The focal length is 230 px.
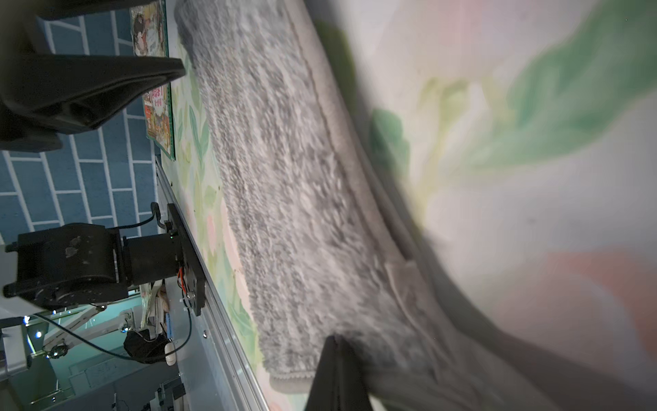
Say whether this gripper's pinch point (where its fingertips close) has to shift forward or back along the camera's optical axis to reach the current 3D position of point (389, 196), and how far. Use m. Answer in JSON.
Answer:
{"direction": "back", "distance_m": 0.022}

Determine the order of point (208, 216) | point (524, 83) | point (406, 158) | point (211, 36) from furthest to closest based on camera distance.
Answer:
1. point (208, 216)
2. point (211, 36)
3. point (406, 158)
4. point (524, 83)

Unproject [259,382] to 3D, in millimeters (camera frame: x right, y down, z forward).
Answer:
(-57, 126, 183)

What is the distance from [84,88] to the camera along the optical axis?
11.4 centimetres

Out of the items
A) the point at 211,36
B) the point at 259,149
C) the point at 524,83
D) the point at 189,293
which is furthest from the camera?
the point at 189,293

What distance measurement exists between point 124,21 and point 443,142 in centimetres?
61.3

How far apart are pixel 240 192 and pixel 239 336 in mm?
143

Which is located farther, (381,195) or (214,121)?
(214,121)

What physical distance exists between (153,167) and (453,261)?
2.170ft

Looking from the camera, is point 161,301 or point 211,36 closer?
point 211,36

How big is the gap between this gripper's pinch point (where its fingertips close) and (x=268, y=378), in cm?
10.6

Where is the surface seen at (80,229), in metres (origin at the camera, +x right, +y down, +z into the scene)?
(-0.294, 0.018, 0.270)

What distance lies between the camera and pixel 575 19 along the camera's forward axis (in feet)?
0.138

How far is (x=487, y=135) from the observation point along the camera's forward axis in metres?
0.053

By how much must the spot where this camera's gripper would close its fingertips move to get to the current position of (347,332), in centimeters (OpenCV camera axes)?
(0.6, -0.9, -0.9)

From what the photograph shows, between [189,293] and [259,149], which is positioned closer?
[259,149]

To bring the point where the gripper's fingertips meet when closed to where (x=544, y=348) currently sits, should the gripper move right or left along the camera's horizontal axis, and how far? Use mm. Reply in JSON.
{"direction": "right", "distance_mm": 46}

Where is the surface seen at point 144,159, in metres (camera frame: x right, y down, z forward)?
(-0.419, -0.111, 0.518)

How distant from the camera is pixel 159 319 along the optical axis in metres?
0.733

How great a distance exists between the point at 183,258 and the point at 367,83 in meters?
0.350

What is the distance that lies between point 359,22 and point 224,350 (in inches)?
11.51

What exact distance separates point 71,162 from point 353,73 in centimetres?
63.2

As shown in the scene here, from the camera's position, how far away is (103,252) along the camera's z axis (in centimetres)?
27.2

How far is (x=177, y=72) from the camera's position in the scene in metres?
0.138

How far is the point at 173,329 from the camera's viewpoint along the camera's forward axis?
0.671 m

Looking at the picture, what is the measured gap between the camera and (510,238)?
52mm

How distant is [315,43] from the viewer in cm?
7.7
